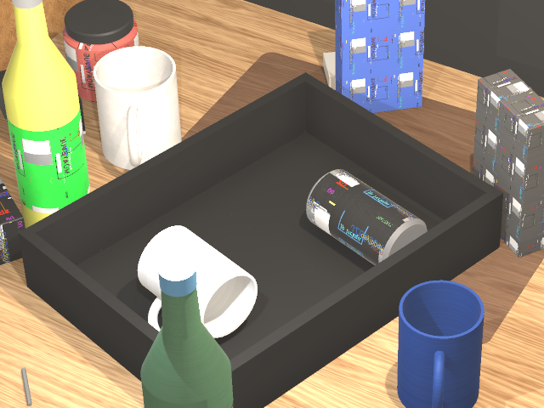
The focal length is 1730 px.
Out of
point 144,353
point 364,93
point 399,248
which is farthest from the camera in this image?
point 364,93

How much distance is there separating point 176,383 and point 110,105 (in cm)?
56.3

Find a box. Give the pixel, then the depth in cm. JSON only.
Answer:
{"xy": [512, 155], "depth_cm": 175.9}

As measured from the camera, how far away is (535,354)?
1.708 meters

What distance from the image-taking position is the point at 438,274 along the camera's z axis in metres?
1.772

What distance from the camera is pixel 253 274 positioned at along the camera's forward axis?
1806mm

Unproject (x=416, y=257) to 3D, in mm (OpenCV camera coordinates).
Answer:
(144, 53, 1725)

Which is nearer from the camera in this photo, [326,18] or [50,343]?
[50,343]

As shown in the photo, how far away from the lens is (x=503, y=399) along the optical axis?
65.49 inches

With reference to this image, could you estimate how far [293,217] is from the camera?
6.154 feet

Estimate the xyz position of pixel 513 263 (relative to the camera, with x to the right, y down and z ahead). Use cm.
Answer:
(25.4, 6.3, 181.1)

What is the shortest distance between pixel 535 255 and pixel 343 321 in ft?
0.829

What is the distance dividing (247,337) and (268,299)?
59mm

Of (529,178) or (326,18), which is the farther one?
(326,18)

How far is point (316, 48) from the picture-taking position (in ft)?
6.977

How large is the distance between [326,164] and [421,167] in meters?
0.135

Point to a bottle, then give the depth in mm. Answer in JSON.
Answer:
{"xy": [184, 348], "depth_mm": 1403}

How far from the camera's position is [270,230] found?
1859 mm

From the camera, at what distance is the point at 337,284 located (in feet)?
5.876
